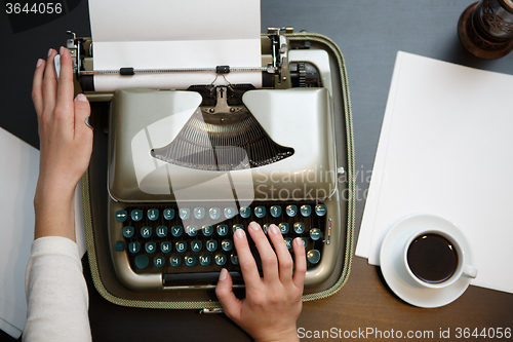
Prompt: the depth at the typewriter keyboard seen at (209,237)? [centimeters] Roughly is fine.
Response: 61cm

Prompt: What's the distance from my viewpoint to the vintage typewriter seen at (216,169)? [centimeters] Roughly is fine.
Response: 54cm

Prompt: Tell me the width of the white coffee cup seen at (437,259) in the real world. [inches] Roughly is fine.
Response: 3in

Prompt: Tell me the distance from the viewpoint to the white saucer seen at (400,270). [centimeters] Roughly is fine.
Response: 60cm

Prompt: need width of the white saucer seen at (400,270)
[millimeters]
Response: 122mm

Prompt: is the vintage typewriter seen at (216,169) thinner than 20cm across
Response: nope

